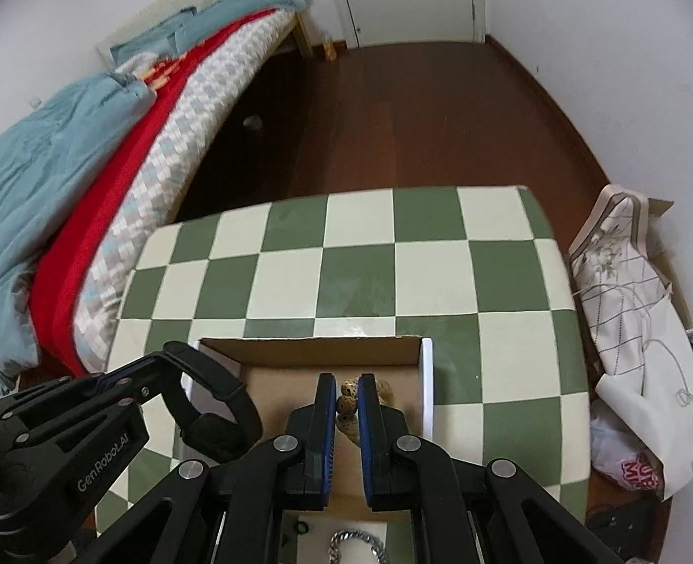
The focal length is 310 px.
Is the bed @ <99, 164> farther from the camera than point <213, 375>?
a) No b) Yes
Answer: b) Yes
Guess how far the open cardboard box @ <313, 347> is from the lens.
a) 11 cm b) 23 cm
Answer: b) 23 cm
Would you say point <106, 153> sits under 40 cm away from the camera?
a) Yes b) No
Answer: b) No
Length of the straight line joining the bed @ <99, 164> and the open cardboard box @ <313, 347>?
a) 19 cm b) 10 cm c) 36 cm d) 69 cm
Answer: d) 69 cm
